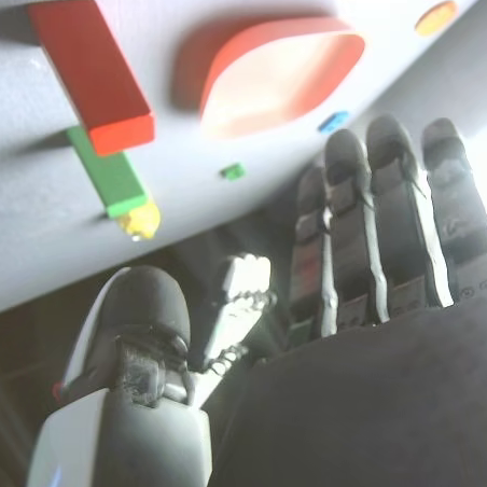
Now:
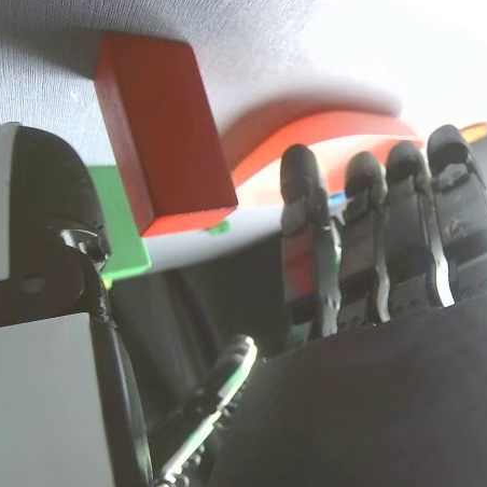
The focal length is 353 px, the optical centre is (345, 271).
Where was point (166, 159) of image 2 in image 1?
[85, 90]
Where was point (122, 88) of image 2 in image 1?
[45, 44]
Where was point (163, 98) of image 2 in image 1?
[76, 44]
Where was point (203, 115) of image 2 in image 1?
[109, 50]
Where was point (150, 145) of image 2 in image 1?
[72, 82]
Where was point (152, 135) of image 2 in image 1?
[72, 74]
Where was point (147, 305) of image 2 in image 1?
[202, 259]
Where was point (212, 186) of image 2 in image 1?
[124, 103]
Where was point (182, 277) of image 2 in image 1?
[230, 230]
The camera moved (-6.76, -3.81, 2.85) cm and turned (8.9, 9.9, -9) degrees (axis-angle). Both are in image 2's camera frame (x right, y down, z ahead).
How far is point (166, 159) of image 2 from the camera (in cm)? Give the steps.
In image 1: (85, 90)
Lens distortion: small
With the camera's turn undone = (85, 90) rotated by (-8.9, -9.9, 9) degrees = (35, 89)
Parallax in x = 35 − 166 = -131 px
Pixels from centre = 35 − 345 = -310 px
Depth = (focal length × move right − pixels from centre × move ahead) / parallax = (353 × (-6.76) − (-310) × 2.85) / (-131) = (-2386.28 − (-883.5)) / (-131) = -1502.78 / (-131) = 11.5 cm
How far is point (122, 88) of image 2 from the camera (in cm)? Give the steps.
In image 1: (45, 44)
Lens distortion: too large to triangulate
Depth ≈ 11.0 cm
